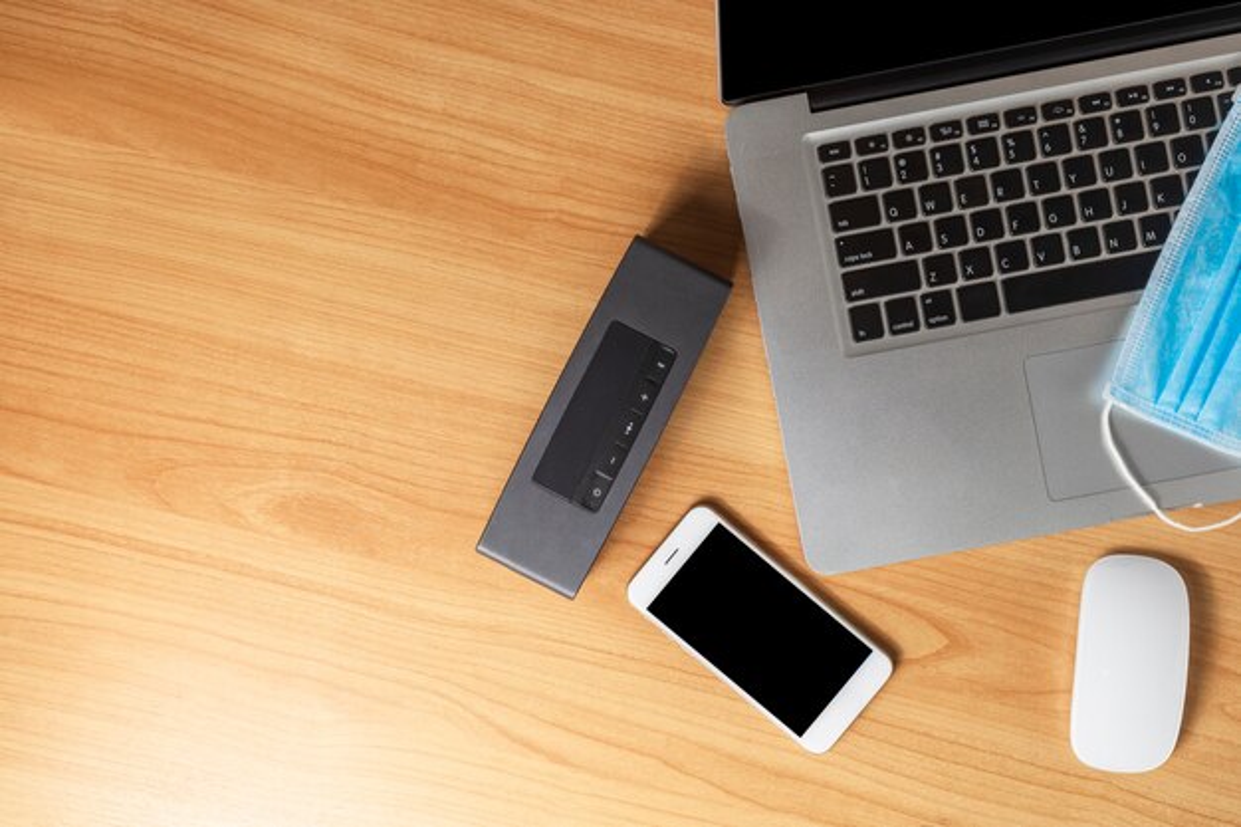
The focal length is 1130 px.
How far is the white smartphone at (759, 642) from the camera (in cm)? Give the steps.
Opposite edges: (657, 545), (860, 716)
Actual size across the view ~ 16.5 cm
Apparent size = sqrt((860 - 657)**2 + (716 - 545)**2) = 265 px
Depth = focal length * actual size / apparent size = 1130 * 16.5 / 265 = 70.4 cm
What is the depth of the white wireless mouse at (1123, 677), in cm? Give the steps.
Opposite edges: (1141, 554), (1121, 774)
Actual size across the view ~ 13.3 cm
Apparent size = sqrt((1141 - 1121)**2 + (774 - 554)**2) = 221 px
Depth = focal length * actual size / apparent size = 1130 * 13.3 / 221 = 68.0 cm
